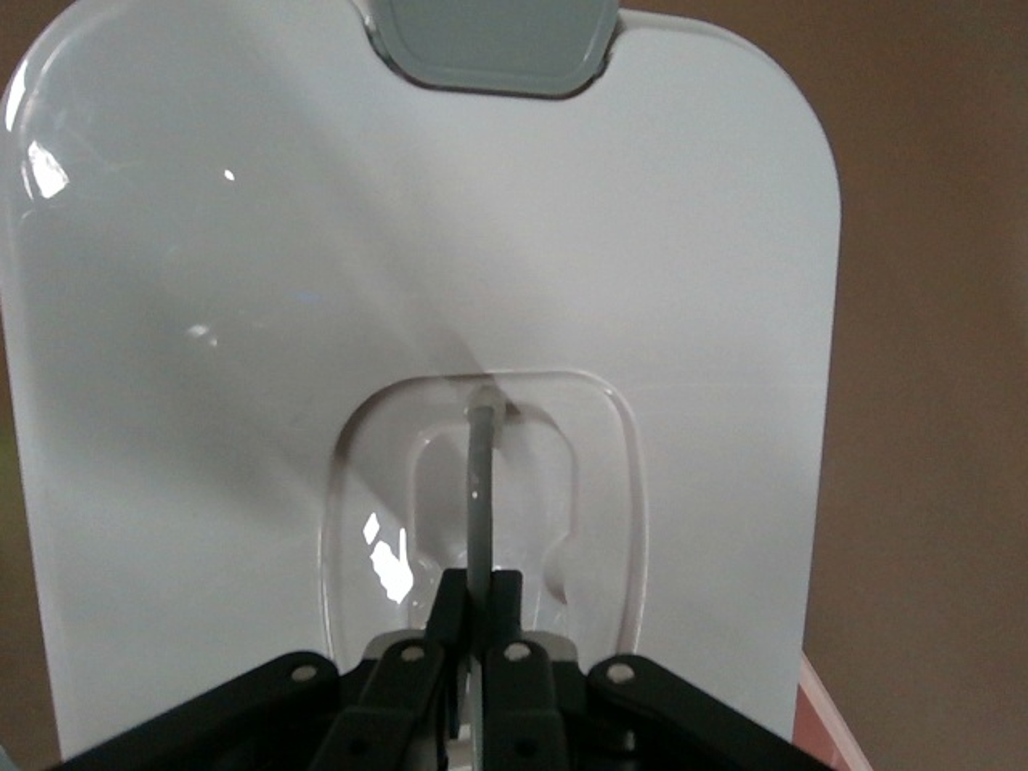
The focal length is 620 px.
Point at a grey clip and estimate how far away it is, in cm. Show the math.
Location: (493, 47)
Edges: (379, 48), (606, 48)
Size in the image = 606 - 379 = 227 px
Physical size ~ 5.6 cm
Distance from the camera = focal length * physical size / size in the image = 620 * 5.6 / 227 = 15.3 cm
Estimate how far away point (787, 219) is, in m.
0.178
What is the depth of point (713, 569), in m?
0.197
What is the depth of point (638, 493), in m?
0.189
